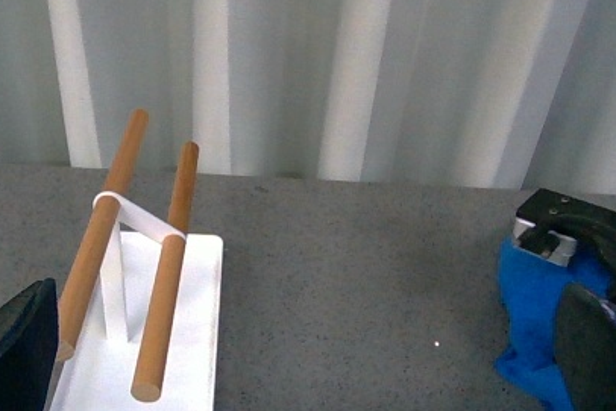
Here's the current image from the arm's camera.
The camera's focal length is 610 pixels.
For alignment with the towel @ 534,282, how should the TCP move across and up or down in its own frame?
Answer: 20.5cm to the right, 21.9cm down
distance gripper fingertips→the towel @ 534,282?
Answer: 40.2cm
